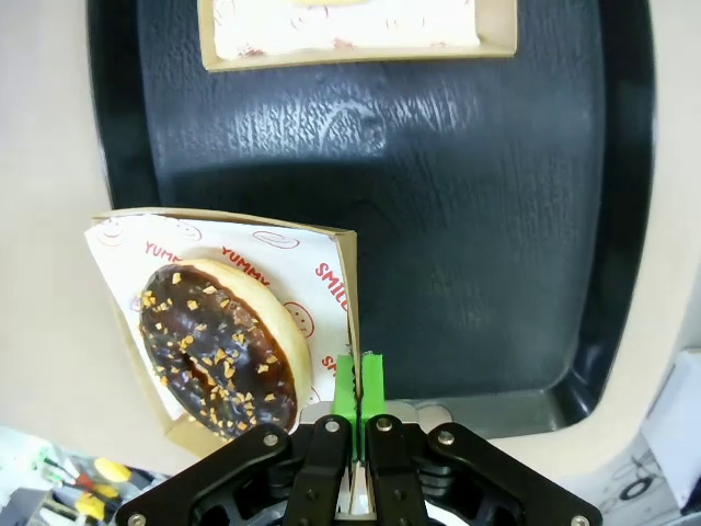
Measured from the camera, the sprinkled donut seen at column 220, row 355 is 143 mm away.
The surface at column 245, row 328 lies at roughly 137 mm from the camera.
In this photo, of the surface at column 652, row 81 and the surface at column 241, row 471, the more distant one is the surface at column 652, row 81.
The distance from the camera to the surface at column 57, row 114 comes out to 195 mm.
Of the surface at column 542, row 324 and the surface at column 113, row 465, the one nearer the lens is the surface at column 542, row 324.
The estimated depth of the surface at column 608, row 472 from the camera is 1528 mm.
